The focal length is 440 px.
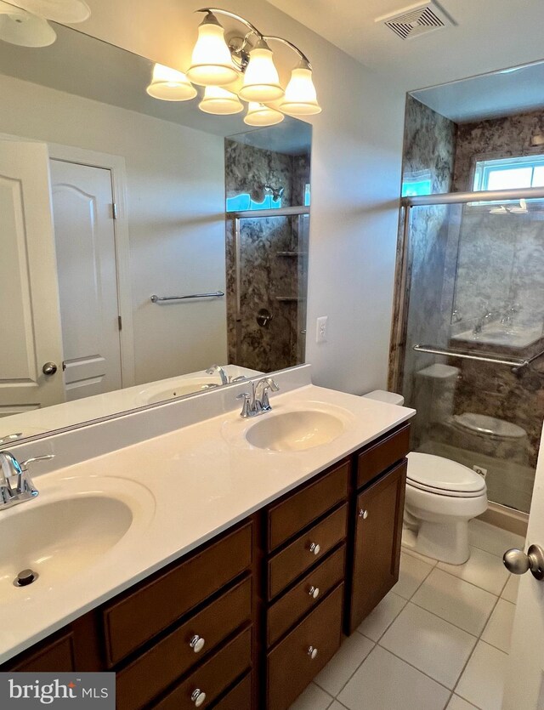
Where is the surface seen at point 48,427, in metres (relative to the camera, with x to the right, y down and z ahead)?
(-0.63, 0.20, 1.25)

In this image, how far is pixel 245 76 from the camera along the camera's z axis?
59.6 inches

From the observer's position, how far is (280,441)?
171 centimetres

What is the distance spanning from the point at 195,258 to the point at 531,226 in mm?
2150

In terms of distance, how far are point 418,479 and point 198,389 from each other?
1.20m

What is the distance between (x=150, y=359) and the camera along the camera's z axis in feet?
4.90

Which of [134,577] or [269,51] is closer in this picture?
[134,577]

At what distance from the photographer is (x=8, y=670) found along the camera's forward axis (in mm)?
700

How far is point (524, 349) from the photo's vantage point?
2770 mm

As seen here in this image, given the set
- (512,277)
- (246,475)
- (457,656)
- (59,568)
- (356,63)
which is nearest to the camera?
(59,568)

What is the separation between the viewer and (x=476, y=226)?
9.27 feet

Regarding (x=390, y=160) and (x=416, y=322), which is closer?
(x=390, y=160)

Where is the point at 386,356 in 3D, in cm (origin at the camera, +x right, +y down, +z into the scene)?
(70, 1, 272)

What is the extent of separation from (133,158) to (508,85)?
218cm

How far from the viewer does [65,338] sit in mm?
1290

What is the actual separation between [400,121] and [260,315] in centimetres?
149

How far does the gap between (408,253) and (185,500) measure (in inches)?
84.4

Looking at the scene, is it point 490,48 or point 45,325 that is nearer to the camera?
point 45,325

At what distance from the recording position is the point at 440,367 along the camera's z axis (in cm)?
304

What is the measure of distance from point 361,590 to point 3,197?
5.56 ft

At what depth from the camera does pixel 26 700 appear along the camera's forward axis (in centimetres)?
74

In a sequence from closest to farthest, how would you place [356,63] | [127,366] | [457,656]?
[127,366]
[457,656]
[356,63]

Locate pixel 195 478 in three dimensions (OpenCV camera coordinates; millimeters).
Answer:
(-204, 330, 1190)
